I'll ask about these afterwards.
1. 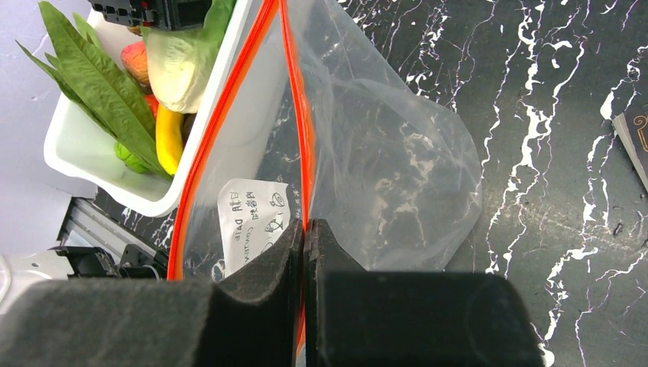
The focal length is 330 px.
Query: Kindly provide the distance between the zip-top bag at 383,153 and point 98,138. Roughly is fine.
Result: Estimated: 44 cm.
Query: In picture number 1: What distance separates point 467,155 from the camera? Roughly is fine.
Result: Close to 35 cm.
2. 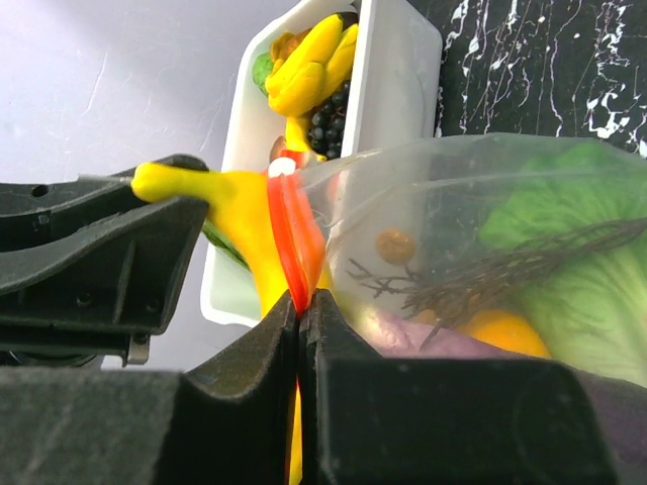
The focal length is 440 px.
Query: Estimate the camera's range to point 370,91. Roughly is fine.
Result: It's 43 cm away.
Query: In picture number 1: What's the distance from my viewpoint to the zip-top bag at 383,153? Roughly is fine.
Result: Close to 40 cm.
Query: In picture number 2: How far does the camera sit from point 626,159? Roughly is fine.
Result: The camera is 34 cm from point 626,159.
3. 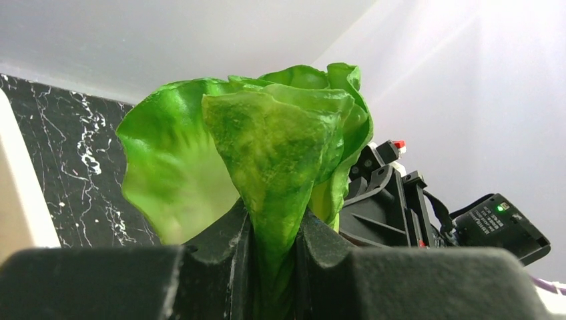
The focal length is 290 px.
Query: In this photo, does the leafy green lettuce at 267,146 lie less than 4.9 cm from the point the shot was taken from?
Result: No.
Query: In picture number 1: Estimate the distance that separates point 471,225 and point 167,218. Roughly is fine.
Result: The distance is about 47 cm.
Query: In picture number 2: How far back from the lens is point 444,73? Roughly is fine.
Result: Roughly 53 cm.
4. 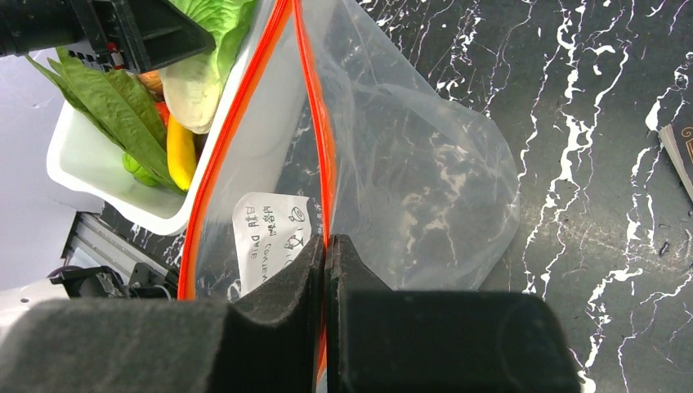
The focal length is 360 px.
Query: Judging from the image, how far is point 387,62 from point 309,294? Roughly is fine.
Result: Looks like 40 cm.
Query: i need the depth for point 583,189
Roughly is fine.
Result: Looks like 32 cm.
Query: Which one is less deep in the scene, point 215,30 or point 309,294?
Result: The closer one is point 309,294.
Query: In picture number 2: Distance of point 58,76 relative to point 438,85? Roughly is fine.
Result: 56 cm
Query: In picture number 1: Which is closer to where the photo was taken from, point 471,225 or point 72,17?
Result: That would be point 471,225.
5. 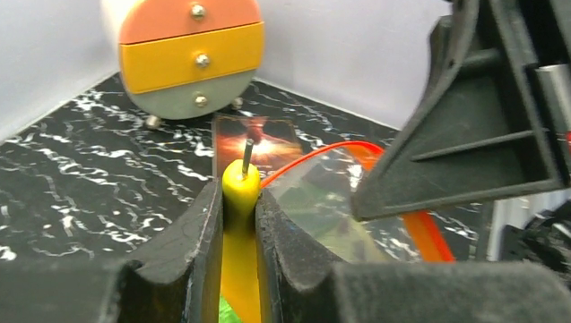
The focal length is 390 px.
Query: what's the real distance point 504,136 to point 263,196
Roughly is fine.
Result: Around 11 cm, point to point.
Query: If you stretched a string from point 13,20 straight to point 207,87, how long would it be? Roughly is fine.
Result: About 32 cm, straight-line.
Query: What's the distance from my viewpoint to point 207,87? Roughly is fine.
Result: The depth is 62 cm.
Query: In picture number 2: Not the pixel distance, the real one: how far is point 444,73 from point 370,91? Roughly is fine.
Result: My estimate is 15 cm.
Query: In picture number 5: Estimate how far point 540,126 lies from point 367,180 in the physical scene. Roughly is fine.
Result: approx 7 cm
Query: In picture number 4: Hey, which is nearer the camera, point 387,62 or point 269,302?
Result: The nearer one is point 269,302.
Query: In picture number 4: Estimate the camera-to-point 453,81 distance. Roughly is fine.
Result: Around 39 cm.
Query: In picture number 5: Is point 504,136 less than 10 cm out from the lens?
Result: No.
